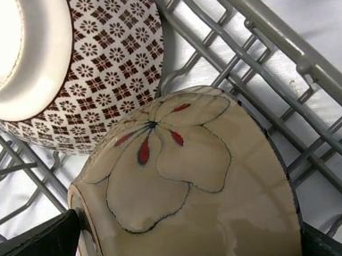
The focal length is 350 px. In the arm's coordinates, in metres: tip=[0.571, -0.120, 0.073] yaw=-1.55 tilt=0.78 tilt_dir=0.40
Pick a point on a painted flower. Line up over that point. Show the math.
Painted flower: pixel (149, 183)
Spot straight below the gripper: (180, 222)
Gap right in the image ≈ 0.004 m
Gap up in the image ≈ 0.023 m
Image right, in the arm's axes = (cos(yaw), sin(yaw)) = (cos(-1.55), sin(-1.55)) = (0.021, -1.000)
Image up, in the arm's axes = (-sin(yaw), cos(yaw)) = (1.000, 0.021)
Move = gap right · image right + gap up · image up = 0.004 · (0.021, -1.000) + 0.023 · (1.000, 0.021) = (0.023, -0.004) m
Target = tip + move = (0.571, -0.120) + (0.023, -0.004) = (0.594, -0.124) m
Distance to move = √(0.023² + (-0.004)²) = 0.023 m
Lined up before moving (within 0.02 m)? 0.023 ≥ 0.02, so no
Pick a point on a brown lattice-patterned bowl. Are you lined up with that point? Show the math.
Brown lattice-patterned bowl: pixel (93, 58)
Spot straight below the gripper: (180, 222)
Gap right in the image ≈ -0.046 m
Gap up in the image ≈ 0.070 m
Image right, in the arm's axes = (cos(yaw), sin(yaw)) = (cos(-1.55), sin(-1.55)) = (0.021, -1.000)
Image up, in the arm's axes = (-sin(yaw), cos(yaw)) = (1.000, 0.021)
Move = gap right · image right + gap up · image up = -0.046 · (0.021, -1.000) + 0.070 · (1.000, 0.021) = (0.069, 0.047) m
Target = tip + move = (0.571, -0.120) + (0.069, 0.047) = (0.640, -0.073) m
Distance to move = √(0.069² + 0.047²) = 0.083 m
Lined up (within 0.02 m)? 0.083 ≥ 0.02, so no
